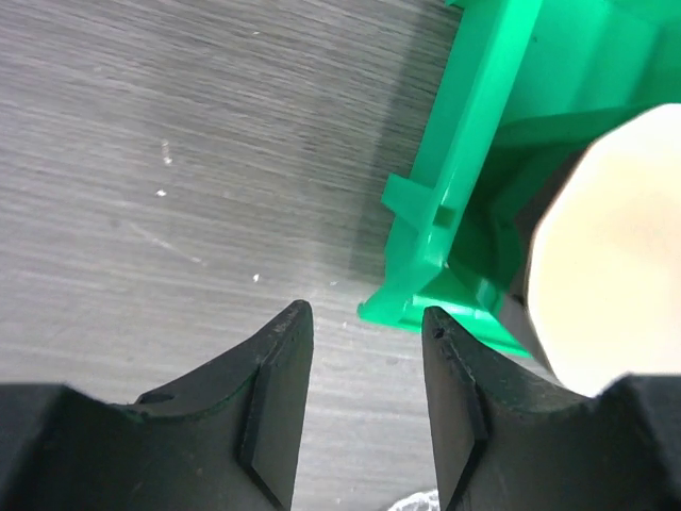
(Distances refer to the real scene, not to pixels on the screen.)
The estimated distance from the spot at pixel (173, 30) to the spot at pixel (309, 220) is 96 millimeters.
The estimated distance from the spot at pixel (146, 358) to the spot at pixel (320, 230) is 103 millimeters.
The estimated distance from the spot at pixel (445, 217) to the spot at pixel (316, 188) is 85 millimeters.
Relative to the camera, the spot at pixel (316, 188) sits at a depth of 214 millimeters.
Of the spot at pixel (173, 30) and the spot at pixel (445, 217), the one with the larger depth is the spot at pixel (173, 30).
The spot at pixel (146, 358) has a depth from the camera of 224 millimeters.
The z-distance from the camera to the spot at pixel (615, 61) is 210 millimeters.
